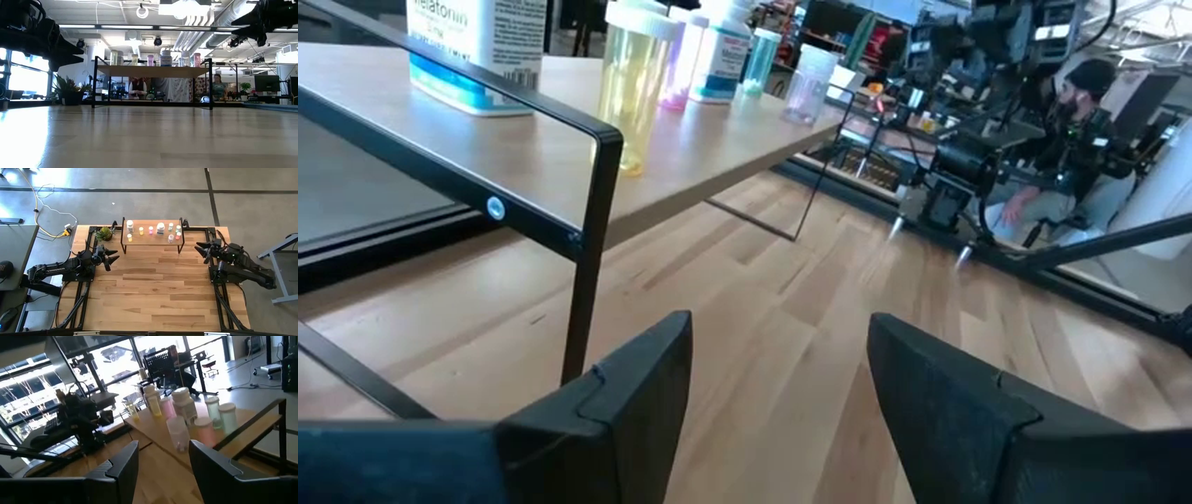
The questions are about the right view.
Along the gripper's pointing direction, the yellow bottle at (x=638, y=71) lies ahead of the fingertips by 0.080 m.
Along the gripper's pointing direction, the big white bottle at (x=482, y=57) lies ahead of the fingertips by 0.099 m.
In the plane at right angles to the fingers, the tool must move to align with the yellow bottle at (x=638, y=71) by 0.050 m to the left and 0.063 m up.
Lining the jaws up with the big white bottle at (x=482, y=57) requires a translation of 0.118 m to the left and 0.069 m up.
